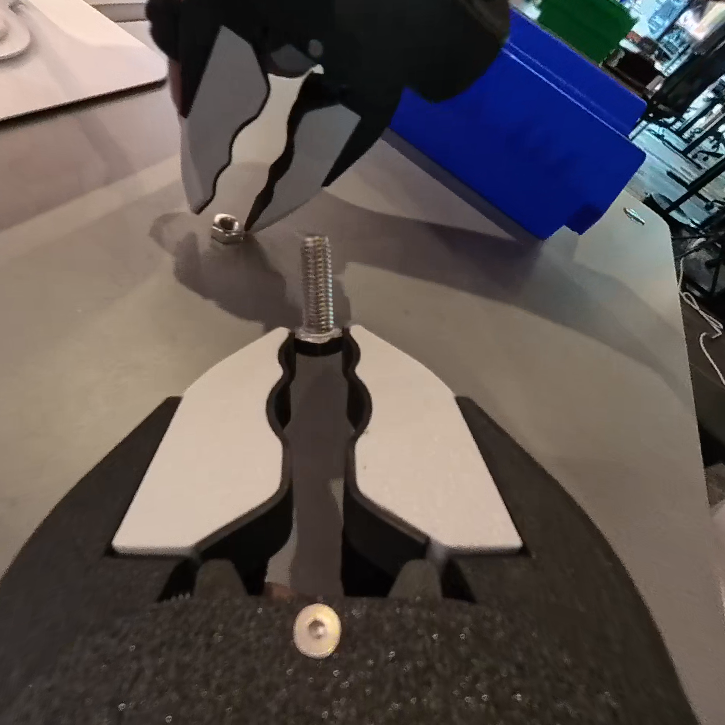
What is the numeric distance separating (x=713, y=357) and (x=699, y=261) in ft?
3.600

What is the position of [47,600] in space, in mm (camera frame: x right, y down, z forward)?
(-45, 34, 51)

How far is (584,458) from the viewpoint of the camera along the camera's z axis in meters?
0.265

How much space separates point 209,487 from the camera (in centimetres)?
6.9

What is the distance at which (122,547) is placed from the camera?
5.9cm

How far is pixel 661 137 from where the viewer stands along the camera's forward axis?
188.60 inches

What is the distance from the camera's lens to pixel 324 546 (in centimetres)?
16.2

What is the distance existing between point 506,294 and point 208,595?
1.054ft

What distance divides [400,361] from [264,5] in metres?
0.143

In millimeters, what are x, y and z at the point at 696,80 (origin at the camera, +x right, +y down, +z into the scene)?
(2394, -2058, 3113)

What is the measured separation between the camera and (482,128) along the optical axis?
0.366m

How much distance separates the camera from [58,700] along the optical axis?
40mm

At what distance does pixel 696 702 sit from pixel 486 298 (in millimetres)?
248

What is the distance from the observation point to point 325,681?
45 mm

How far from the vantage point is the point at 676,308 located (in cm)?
46.7

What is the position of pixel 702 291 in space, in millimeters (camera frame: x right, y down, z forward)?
(2141, -455, 2747)

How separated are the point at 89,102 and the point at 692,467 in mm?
491
